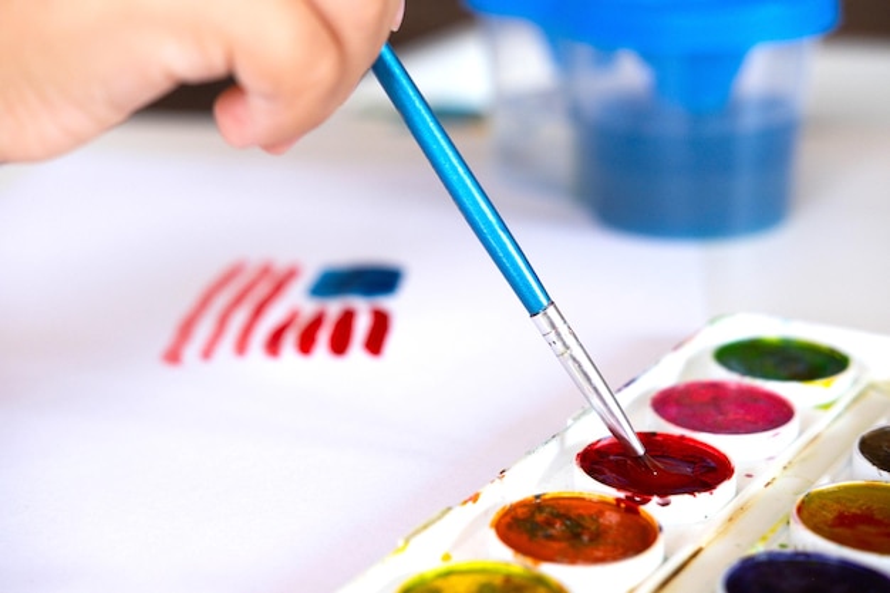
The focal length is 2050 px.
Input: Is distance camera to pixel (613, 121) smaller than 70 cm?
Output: yes
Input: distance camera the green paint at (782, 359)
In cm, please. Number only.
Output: 36.7
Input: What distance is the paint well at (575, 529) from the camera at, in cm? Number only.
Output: 30.6
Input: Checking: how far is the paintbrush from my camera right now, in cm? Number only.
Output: 33.4
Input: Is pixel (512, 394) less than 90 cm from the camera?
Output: yes
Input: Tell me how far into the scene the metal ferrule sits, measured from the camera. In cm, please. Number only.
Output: 33.0
